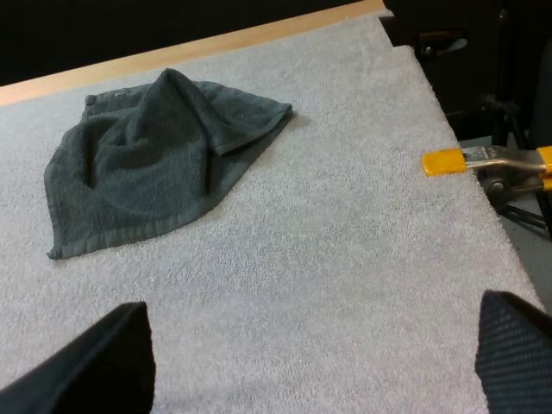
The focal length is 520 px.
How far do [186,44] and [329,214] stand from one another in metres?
0.374

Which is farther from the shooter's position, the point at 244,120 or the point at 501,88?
the point at 501,88

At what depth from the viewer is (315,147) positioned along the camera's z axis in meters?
0.499

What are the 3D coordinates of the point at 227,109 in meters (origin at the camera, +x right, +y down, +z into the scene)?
(-0.057, -0.109, 0.545)

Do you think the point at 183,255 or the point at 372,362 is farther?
the point at 183,255

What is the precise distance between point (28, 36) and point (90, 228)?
0.584 metres

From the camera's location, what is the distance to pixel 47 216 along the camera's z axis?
51.1 cm

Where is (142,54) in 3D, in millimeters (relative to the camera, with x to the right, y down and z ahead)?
(-182, -210, 692)

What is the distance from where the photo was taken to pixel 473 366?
326mm

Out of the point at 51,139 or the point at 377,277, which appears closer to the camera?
the point at 377,277

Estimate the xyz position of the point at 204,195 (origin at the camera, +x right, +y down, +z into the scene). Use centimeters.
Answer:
(-7.0, -1.8, 47.3)

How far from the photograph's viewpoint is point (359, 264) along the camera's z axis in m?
0.397

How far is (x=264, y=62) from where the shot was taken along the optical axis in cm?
62.1

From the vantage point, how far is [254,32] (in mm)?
676

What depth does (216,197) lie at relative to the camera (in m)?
0.474

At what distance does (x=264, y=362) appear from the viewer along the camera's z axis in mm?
357

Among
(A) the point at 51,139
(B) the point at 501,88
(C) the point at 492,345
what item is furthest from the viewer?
(B) the point at 501,88

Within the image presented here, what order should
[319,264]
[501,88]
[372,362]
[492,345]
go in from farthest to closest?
[501,88], [319,264], [372,362], [492,345]

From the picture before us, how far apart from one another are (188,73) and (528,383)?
60.3cm

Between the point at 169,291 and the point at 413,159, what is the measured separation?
0.236 m

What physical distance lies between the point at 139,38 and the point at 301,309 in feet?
2.158

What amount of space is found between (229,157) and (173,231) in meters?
0.093

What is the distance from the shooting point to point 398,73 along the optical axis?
21.85 inches
